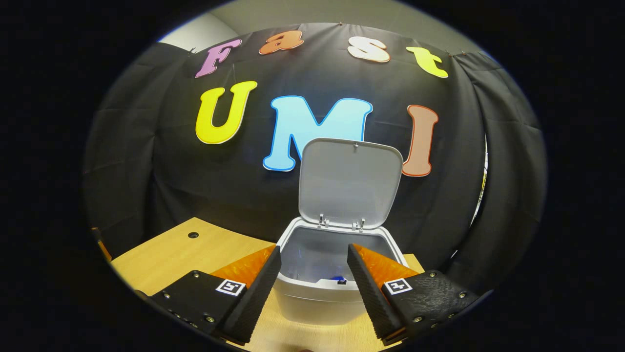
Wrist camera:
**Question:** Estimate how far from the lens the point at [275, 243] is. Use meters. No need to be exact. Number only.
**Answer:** 0.60

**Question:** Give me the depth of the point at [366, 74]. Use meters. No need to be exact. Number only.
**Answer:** 0.41

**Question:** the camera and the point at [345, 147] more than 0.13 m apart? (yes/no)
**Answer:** yes

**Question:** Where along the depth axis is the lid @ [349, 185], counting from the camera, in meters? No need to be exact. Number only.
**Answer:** 0.29

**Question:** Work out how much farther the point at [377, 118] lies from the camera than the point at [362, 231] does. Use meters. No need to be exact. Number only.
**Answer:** 0.13

